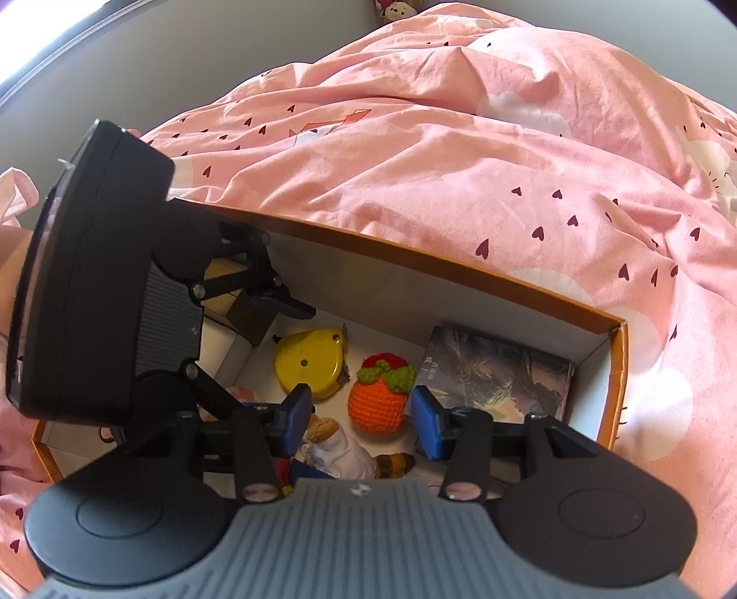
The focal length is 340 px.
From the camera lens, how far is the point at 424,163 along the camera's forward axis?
0.314 metres

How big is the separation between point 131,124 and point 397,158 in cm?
121.7

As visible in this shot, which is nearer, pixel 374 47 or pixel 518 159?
pixel 518 159

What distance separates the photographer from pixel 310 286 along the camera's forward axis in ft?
0.793

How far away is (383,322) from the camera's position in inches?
9.48

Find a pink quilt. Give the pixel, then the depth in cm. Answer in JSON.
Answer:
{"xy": [461, 161], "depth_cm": 32.0}

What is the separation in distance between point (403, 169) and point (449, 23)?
615 mm

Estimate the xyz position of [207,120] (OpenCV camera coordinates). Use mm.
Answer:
(-242, -296, 440)

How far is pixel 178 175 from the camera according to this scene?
37.3cm

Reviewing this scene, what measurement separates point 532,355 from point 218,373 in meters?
0.213

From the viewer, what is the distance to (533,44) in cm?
32.6

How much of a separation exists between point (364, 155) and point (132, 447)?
0.334 m

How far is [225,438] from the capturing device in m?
0.086

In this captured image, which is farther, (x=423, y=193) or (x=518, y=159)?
(x=518, y=159)

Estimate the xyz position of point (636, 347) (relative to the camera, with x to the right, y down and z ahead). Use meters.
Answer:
(0.201, 0.027, 0.194)

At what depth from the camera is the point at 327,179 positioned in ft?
1.059

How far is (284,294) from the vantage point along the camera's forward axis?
9.87 inches

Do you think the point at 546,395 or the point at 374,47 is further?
the point at 374,47

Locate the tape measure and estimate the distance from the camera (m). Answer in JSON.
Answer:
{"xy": [309, 362], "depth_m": 0.241}
